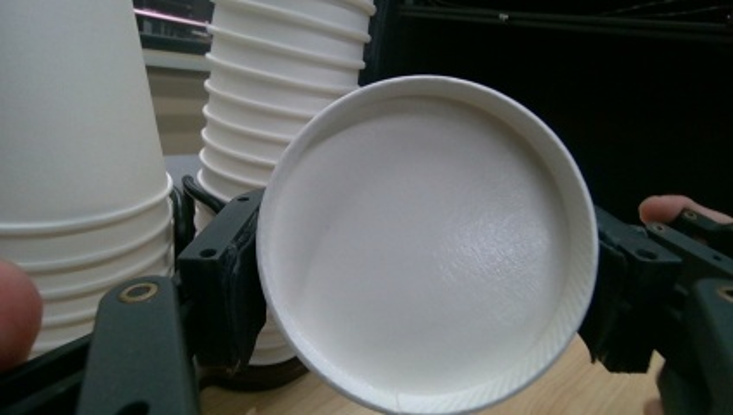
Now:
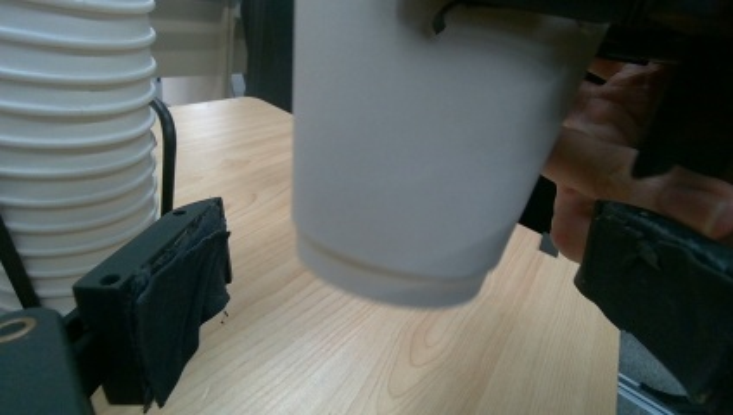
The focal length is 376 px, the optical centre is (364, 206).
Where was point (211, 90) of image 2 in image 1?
hidden
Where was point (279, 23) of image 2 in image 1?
hidden
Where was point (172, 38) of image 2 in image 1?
hidden
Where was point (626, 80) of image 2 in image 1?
out of view
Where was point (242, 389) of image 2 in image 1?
out of view
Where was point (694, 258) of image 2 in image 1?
on the gripper
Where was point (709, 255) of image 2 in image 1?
on the gripper
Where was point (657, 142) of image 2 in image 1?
out of view
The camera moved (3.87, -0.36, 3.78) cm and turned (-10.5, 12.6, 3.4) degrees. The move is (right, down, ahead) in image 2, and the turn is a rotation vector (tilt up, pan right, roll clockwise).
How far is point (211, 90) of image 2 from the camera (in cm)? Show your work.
Match in image 1: hidden, so can't triangulate
Depth by eye ≈ 189.4 cm
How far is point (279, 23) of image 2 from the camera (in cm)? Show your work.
Match in image 1: hidden, so can't triangulate
Depth by eye ≈ 137.3 cm
